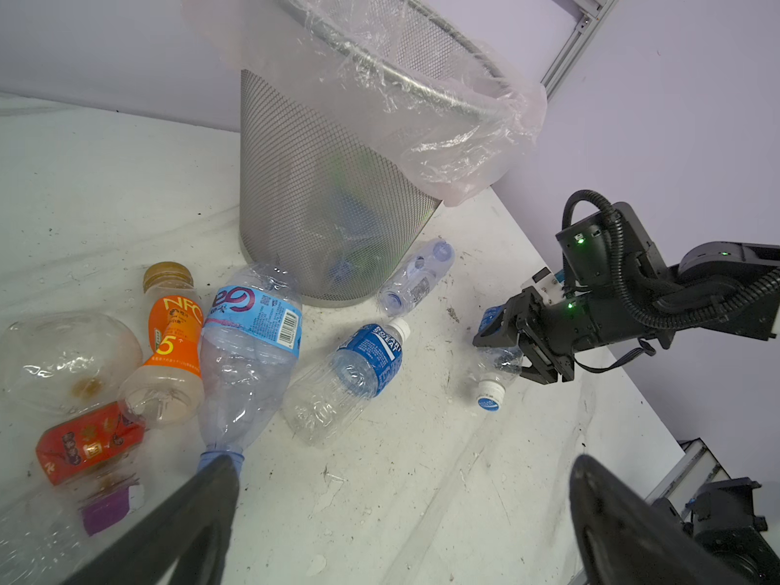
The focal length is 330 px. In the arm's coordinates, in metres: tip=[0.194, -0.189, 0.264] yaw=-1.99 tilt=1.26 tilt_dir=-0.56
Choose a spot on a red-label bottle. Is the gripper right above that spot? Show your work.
Red-label bottle: at (89, 444)
Where the gripper would land: (268, 574)
Error right in the image ≈ -0.138 m
Error up in the image ≈ 0.054 m
Image right, in the arm's axes = (cos(yaw), sin(yaw)) = (cos(-1.99), sin(-1.99)) = (-0.407, -0.913)
Image up, in the arm's axes = (-sin(yaw), cos(yaw)) = (0.913, -0.407)
Move = error right * image right + error up * image up = -0.138 * (-0.407, -0.913) + 0.054 * (0.913, -0.407) = (0.105, 0.104) m
New position = tip + move = (0.194, -0.189) + (0.105, 0.104) = (0.299, -0.085) m
Distance to move = sqrt(0.105^2 + 0.104^2) = 0.148 m
Lined up (within 0.02 m)? 0.148 >= 0.02, so no
